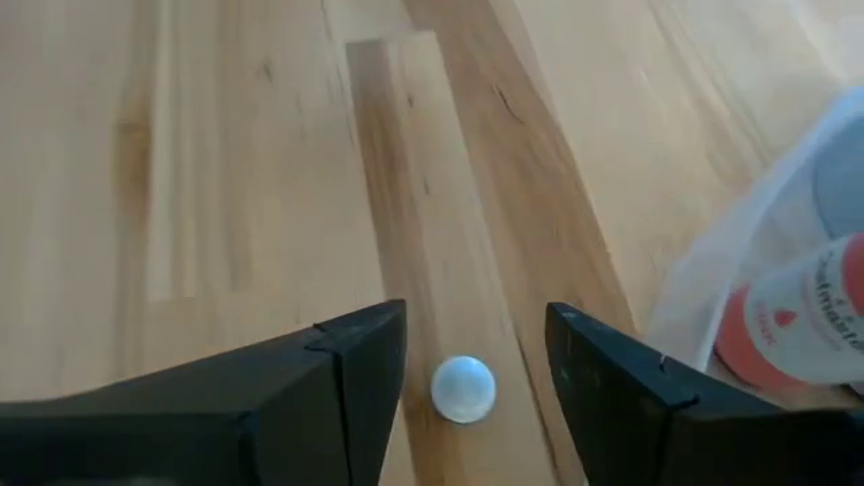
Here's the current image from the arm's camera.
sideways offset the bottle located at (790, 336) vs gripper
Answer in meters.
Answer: 0.087 to the right
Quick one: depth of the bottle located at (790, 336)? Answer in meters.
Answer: 0.120
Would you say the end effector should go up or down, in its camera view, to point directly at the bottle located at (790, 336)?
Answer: down
